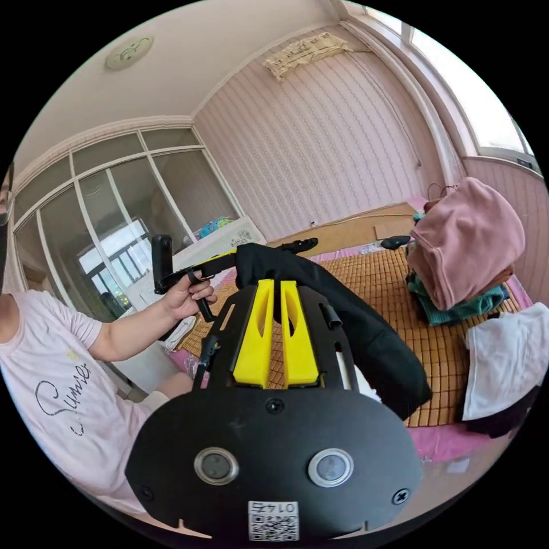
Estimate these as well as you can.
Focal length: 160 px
Estimate how far from the lens the spot at pixel [222, 219] is.
2.19 meters
Find the depth of the spot at pixel [373, 246].
0.91 meters
Compared with the spot at pixel [272, 241], is the spot at pixel [357, 199] farther from the camera?
no
Between the spot at pixel [414, 309] and the spot at pixel [213, 185], what's closest to the camera?
the spot at pixel [414, 309]
